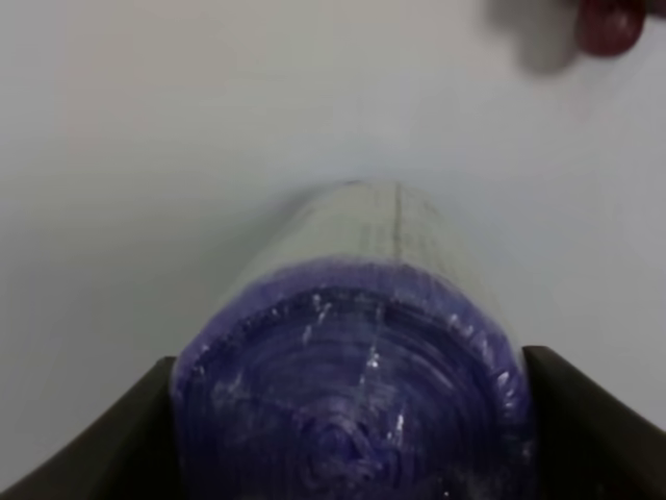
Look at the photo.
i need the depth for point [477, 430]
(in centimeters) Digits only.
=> 9.1
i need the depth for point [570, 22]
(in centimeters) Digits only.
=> 20.2
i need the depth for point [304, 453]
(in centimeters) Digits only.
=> 9.3
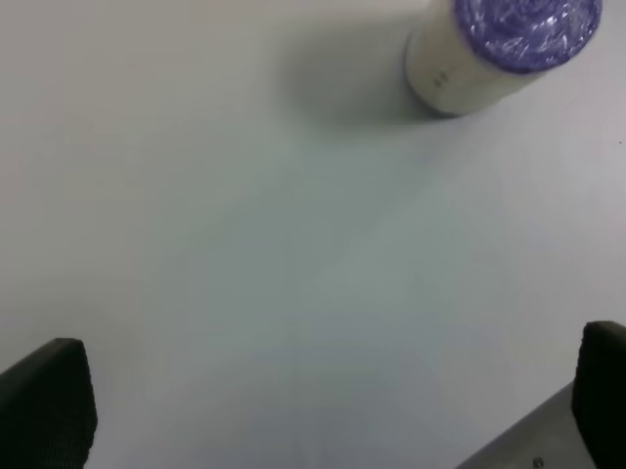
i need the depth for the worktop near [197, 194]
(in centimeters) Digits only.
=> 35.0
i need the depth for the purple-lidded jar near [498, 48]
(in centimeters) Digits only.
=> 24.8
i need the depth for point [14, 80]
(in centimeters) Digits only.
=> 34.4
